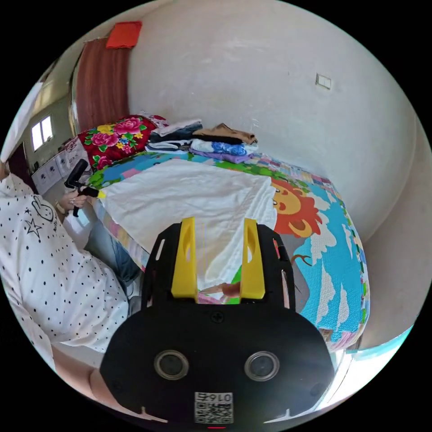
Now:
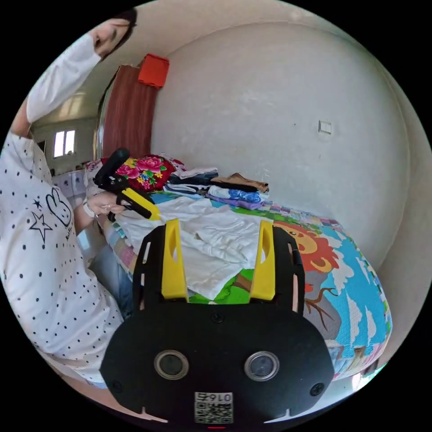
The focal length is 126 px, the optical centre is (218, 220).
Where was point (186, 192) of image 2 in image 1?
[168, 149]
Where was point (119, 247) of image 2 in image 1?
[106, 220]
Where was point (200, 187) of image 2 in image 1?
[182, 143]
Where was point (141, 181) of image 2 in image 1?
[121, 146]
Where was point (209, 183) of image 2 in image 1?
[191, 137]
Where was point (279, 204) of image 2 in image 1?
[269, 156]
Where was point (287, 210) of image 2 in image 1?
[277, 163]
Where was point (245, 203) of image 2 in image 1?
[230, 156]
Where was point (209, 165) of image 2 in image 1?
[192, 117]
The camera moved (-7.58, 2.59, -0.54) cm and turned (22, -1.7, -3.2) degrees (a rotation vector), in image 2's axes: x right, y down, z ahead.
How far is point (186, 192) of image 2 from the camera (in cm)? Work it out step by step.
Match in image 1: (168, 149)
Lens distortion: too large to triangulate
Depth by eye ≈ 103.8 cm
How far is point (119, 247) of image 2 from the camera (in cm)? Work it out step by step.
Match in image 1: (106, 220)
Lens distortion: too large to triangulate
Depth by eye ≈ 42.5 cm
